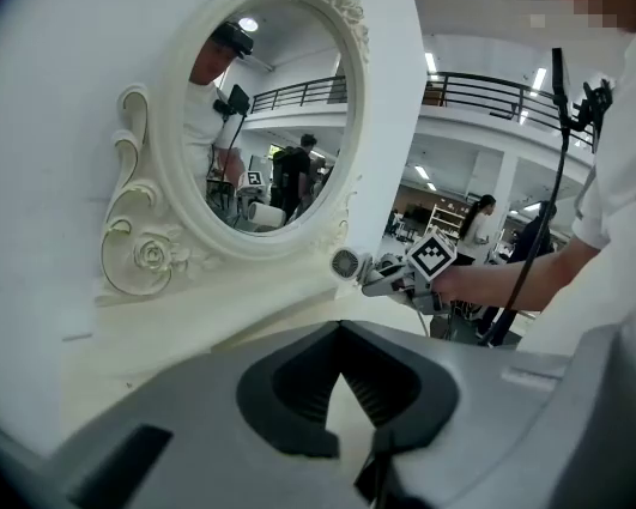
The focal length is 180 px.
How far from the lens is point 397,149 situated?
799mm

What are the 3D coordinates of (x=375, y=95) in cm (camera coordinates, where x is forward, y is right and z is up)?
(45.9, 18.7, 53.8)

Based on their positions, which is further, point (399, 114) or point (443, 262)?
point (399, 114)

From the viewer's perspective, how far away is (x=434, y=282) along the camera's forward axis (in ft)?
0.96

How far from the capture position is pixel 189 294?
32.2cm

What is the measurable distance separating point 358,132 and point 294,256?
439mm

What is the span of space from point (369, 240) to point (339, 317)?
21.82 inches

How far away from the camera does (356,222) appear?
0.74 metres

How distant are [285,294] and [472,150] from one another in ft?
12.15

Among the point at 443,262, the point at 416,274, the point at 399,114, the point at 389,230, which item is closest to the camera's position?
the point at 443,262

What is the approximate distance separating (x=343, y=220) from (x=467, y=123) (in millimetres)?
3068

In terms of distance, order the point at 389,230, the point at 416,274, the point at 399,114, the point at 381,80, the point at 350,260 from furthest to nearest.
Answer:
the point at 389,230 > the point at 399,114 > the point at 381,80 > the point at 350,260 > the point at 416,274

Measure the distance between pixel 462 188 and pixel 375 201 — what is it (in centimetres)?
449.6

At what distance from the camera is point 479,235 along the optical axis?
68.47 inches

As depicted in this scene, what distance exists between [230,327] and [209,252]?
0.15 metres

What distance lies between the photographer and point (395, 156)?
2.713 feet

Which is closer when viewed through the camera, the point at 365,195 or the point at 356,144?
the point at 356,144

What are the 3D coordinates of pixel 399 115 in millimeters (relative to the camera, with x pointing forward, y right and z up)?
(671, 385, 666)

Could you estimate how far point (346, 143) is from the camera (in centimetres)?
51.6

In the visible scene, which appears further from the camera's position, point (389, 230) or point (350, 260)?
point (389, 230)

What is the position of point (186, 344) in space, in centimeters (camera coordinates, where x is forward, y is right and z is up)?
(23.8, -20.4, -14.2)

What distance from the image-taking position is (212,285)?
1.177ft

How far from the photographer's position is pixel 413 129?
3.007ft
